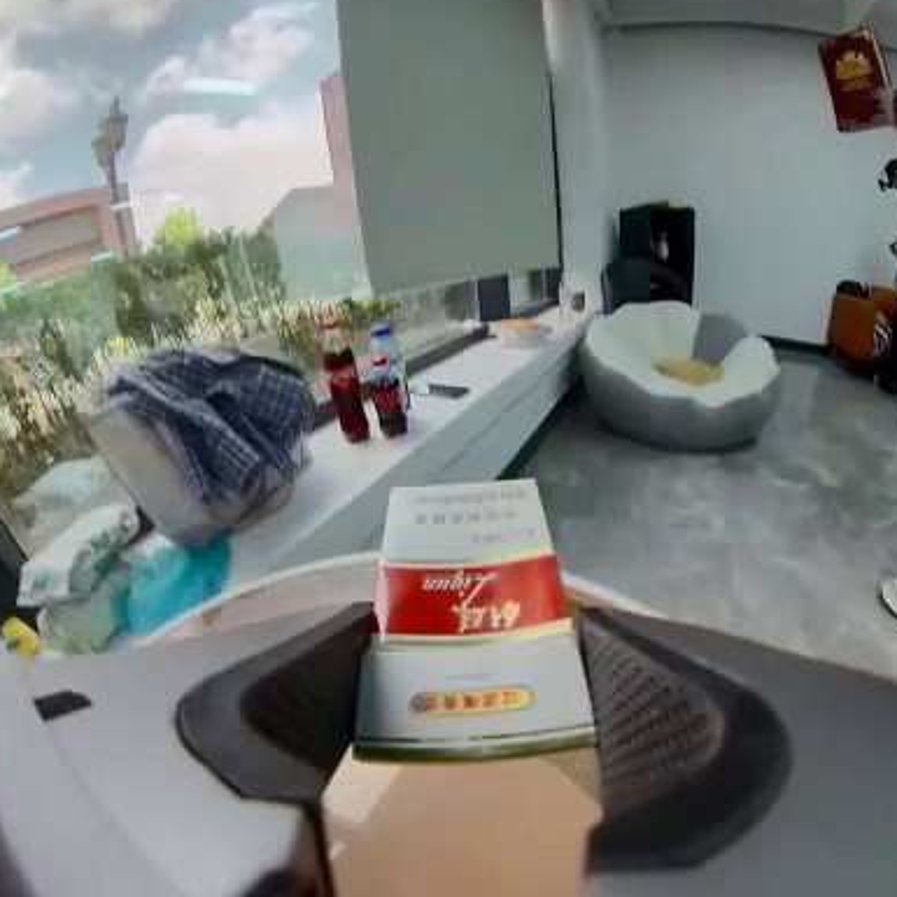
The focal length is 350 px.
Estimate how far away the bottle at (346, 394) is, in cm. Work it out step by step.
Physical span ≈ 24.7 cm
Edges: (327, 317), (358, 441)
Apparent span = √((358 − 327)² + (441 − 317)²) = 128 px
Depth = focal length × physical span ÷ apparent span = 350 × 24.7 ÷ 128 = 67.5 cm
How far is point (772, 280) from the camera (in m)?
2.216
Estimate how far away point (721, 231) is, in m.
2.246
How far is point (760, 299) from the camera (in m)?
2.335
